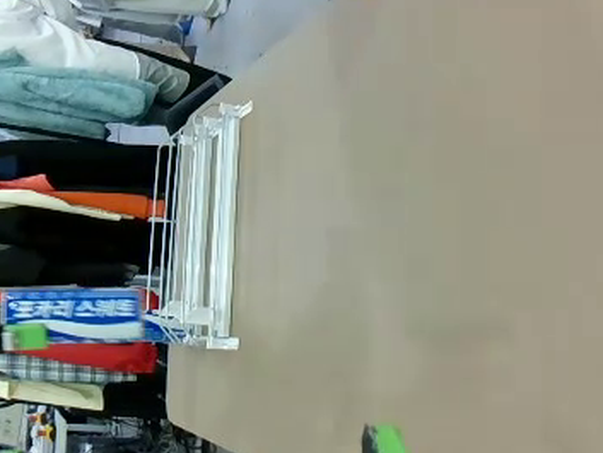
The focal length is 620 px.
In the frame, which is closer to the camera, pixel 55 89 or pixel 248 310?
pixel 248 310

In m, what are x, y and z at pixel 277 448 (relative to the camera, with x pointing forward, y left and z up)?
(0.744, 0.025, -0.279)

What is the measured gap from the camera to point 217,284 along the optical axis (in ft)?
3.098

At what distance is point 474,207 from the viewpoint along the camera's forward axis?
1.695 ft

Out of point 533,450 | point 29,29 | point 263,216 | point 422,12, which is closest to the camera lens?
point 533,450

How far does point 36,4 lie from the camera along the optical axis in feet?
6.480

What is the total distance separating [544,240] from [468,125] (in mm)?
135

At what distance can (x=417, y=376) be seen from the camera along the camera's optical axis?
54.8 centimetres

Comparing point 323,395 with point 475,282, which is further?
point 323,395

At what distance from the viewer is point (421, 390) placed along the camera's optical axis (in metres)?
0.540

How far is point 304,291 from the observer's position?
2.429ft

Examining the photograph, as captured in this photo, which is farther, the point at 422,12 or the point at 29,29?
the point at 29,29

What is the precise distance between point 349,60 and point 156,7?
2.767 m

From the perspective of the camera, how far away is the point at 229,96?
104.0 centimetres

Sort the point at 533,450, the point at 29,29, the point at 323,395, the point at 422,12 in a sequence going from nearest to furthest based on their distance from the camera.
the point at 533,450 → the point at 422,12 → the point at 323,395 → the point at 29,29

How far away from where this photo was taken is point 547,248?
0.442 m

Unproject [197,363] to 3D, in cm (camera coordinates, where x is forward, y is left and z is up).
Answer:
(100.4, 17.1, -22.8)

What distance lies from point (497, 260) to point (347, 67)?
33.0 cm

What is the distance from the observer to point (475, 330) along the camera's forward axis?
495 mm

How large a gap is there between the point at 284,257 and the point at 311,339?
0.420 feet

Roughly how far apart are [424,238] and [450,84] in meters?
0.144

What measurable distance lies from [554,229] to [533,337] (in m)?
0.081

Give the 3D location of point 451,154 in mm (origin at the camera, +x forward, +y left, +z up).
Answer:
(547, -137, 64)
